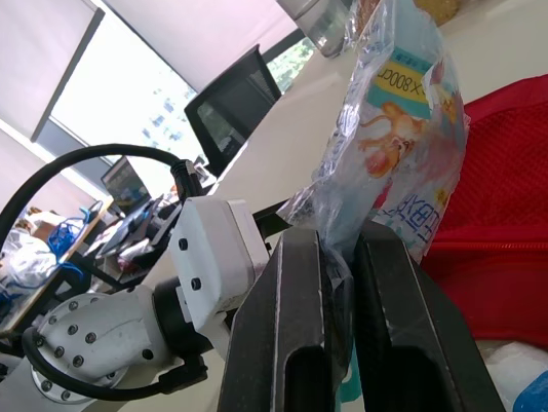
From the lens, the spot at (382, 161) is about 8 centimeters away.
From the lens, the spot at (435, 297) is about 6 centimeters away.
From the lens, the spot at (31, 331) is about 22 centimeters away.
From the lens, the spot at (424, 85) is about 9 centimeters away.
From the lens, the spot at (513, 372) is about 16 centimeters away.
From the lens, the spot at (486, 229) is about 21 centimeters away.
